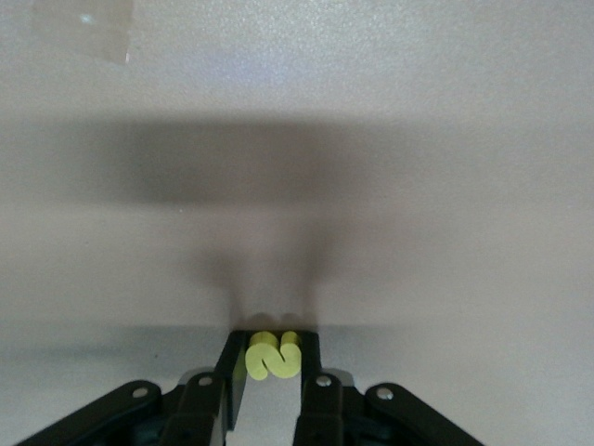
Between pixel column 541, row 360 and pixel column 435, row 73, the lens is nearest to pixel column 435, row 73.
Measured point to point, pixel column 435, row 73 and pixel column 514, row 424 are 173 mm apart.
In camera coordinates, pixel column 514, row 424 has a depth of 178 mm.
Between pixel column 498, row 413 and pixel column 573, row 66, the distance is 156 mm.
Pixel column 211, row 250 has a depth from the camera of 142 mm.
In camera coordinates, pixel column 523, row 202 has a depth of 138 mm.
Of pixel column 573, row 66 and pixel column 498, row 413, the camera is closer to pixel column 573, row 66.
